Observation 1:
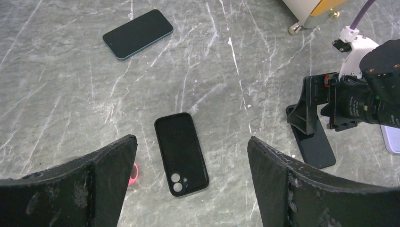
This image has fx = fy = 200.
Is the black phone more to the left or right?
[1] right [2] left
[1] right
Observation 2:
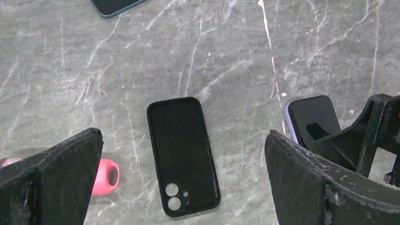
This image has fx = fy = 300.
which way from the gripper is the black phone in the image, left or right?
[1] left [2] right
[2] right
